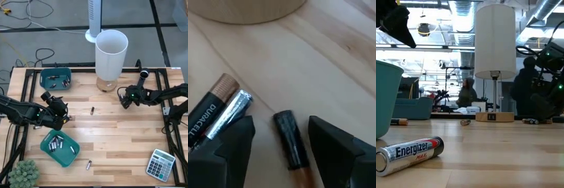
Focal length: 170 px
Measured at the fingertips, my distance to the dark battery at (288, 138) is 1.2cm.
